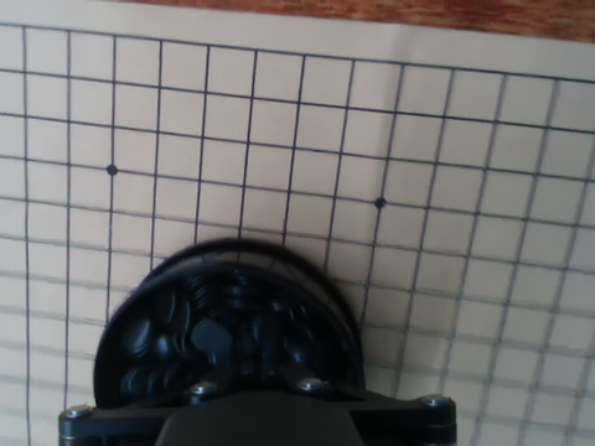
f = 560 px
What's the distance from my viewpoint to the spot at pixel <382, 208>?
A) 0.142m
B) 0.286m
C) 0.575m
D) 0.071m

B)

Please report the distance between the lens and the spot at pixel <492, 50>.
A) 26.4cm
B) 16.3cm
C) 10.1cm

A)

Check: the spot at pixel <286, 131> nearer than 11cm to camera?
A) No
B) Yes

A)

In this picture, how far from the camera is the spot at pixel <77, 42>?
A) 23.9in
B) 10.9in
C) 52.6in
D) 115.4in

B)

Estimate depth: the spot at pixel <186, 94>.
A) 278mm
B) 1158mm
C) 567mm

A)

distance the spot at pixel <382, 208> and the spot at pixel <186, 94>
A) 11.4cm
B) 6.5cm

A)

